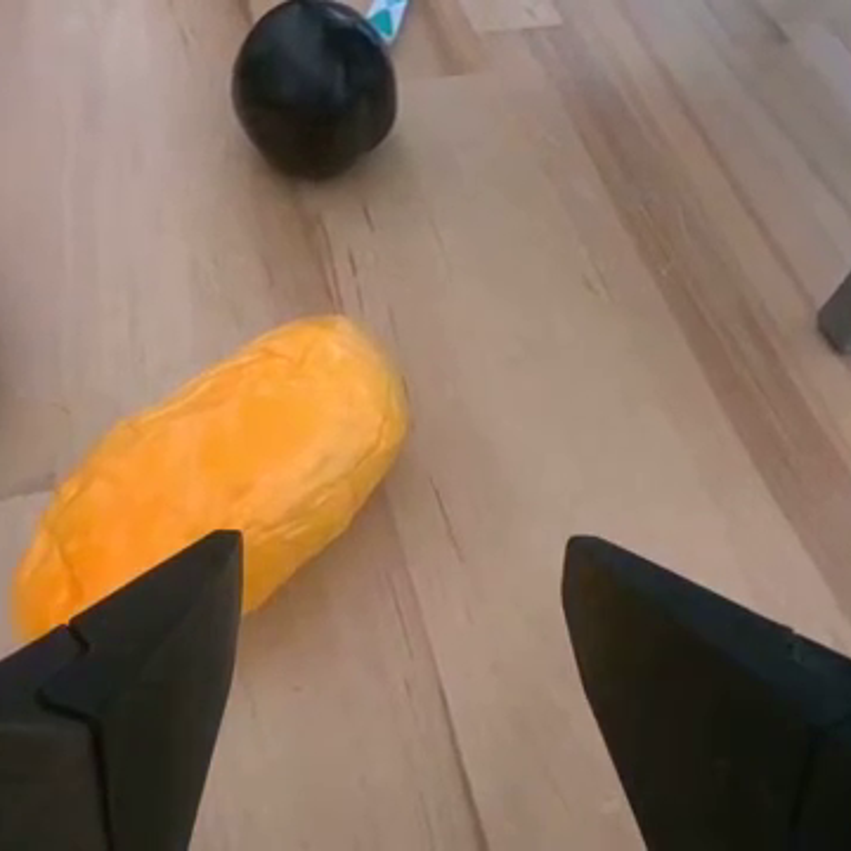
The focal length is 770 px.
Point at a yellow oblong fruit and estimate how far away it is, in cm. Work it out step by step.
Location: (223, 462)
Endpoints: (13, 625), (402, 382)
Span in pixels = sqrt((402 - 13)**2 + (625 - 382)**2) = 459 px
Actual span ~ 10.8 cm
Depth = focal length * actual span / span in pixels = 770 * 10.8 / 459 = 18.1 cm
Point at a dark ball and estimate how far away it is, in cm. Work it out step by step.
Location: (310, 83)
Endpoints: (233, 78), (395, 94)
Span in pixels = sqrt((395 - 233)**2 + (94 - 78)**2) = 163 px
Actual span ~ 5.6 cm
Depth = focal length * actual span / span in pixels = 770 * 5.6 / 163 = 26.5 cm
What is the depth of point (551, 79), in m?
0.317
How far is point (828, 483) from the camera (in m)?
0.226
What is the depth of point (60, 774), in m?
0.053
